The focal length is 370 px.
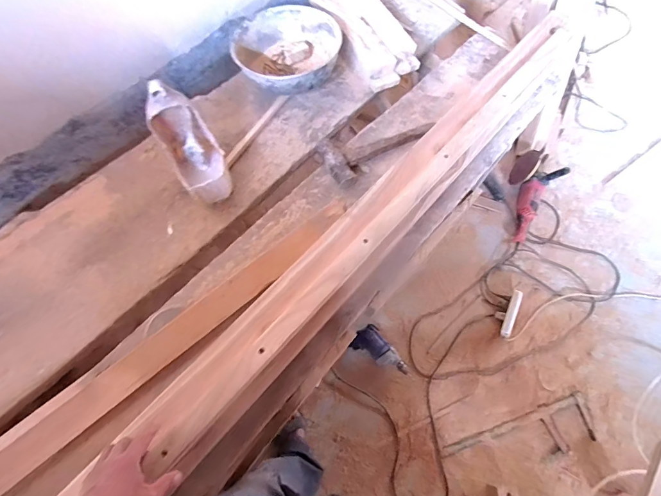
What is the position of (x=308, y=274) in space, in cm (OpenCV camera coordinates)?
(-4.0, 5.2, 70.0)

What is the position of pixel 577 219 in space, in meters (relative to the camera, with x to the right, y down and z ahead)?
(1.187, -0.134, 1.705)

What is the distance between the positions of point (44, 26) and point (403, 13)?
90.6cm

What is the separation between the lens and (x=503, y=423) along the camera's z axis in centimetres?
134.1

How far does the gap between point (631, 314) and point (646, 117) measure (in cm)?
115.2

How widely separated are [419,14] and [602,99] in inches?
58.10

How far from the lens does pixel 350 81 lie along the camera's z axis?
1027 millimetres

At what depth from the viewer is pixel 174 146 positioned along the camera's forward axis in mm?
871

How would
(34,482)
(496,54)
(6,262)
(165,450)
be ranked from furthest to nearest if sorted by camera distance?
(496,54) > (6,262) > (34,482) > (165,450)

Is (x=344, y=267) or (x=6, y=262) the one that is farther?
(x=6, y=262)

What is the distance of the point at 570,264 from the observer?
1.623 metres

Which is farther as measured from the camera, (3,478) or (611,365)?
(611,365)

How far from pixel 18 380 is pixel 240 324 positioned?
430 millimetres

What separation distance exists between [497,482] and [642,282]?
109.8 cm

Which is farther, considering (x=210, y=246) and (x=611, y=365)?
(x=611, y=365)

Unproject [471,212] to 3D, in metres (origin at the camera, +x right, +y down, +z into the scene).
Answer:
(0.654, -0.165, 1.672)

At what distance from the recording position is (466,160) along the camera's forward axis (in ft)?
2.835

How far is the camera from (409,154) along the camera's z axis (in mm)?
837

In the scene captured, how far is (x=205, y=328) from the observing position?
0.730 meters

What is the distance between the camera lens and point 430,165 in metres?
0.805

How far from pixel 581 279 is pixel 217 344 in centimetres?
163.1

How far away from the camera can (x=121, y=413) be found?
68.8cm

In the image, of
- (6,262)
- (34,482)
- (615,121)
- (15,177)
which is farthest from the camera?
(615,121)
